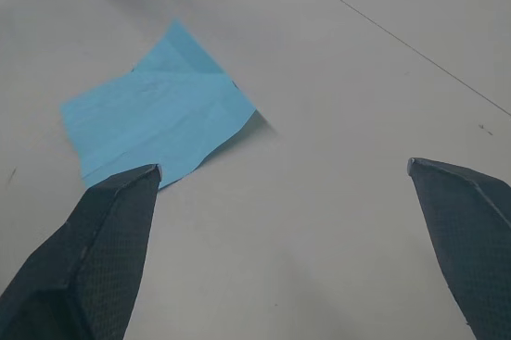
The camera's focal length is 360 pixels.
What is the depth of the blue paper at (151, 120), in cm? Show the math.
True size ≈ 12.5 cm
Endpoints: (82, 171), (221, 69)
Apparent size = √((221 − 82)² + (171 − 69)²) = 172 px
Distance from the camera = focal length × true size ÷ apparent size = 360 × 12.5 ÷ 172 = 26.2 cm
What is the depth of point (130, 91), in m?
0.28
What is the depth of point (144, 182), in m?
0.09
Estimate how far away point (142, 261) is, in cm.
8.6
